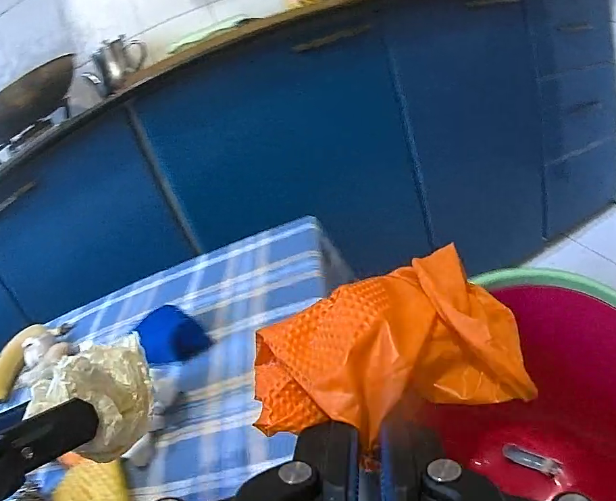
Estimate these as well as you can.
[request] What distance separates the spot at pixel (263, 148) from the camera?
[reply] About 28.6 in.
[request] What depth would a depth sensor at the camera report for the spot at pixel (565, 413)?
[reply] About 14.0 in.
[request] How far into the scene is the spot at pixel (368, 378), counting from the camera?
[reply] About 4.1 in.
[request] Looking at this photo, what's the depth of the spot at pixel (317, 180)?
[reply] About 30.8 in.
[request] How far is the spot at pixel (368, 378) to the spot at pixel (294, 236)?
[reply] About 15.3 in.
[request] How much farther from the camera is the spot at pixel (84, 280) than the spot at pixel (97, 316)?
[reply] About 7.9 in.
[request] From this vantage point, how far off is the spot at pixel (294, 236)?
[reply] About 19.2 in.
